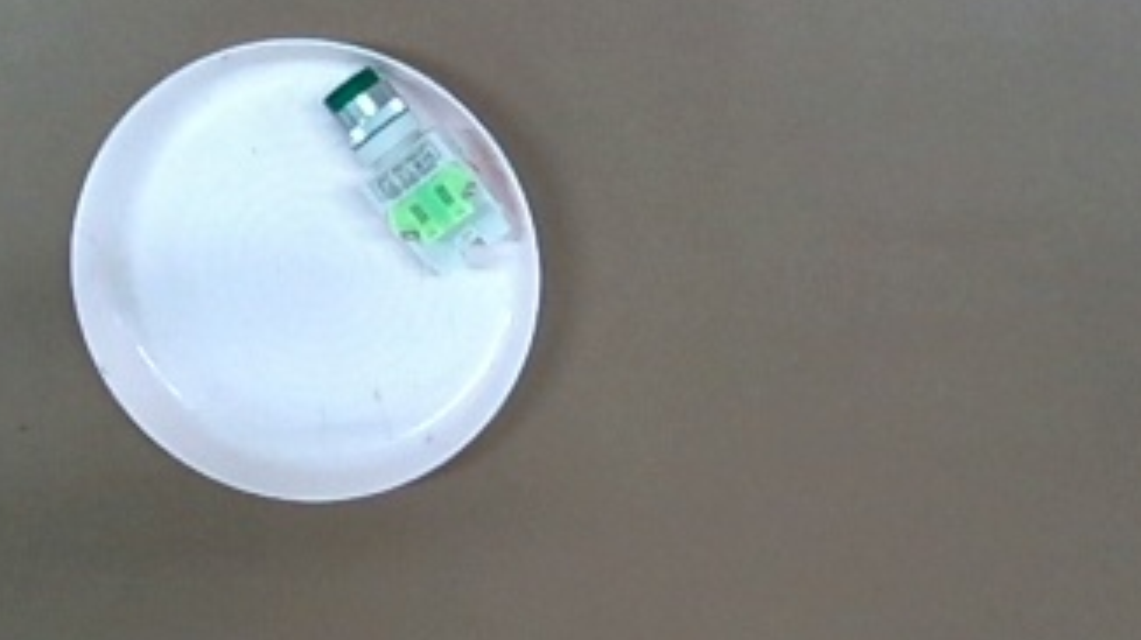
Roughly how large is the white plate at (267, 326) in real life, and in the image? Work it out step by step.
Real size ≈ 18.7 cm
Edge pixels: (71, 269), (540, 269)
Apparent size = 540 − 71 = 469 px
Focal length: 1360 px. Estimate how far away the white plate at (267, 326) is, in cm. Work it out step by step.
Distance = focal length × real size / apparent size = 1360 × 18.7 / 469 = 54.2 cm
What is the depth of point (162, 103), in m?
0.529
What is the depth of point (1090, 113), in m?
0.537
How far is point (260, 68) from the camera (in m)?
0.531
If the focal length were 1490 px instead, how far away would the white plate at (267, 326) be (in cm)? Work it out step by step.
Distance = focal length × real size / apparent size = 1490 × 18.7 / 469 = 59.4 cm
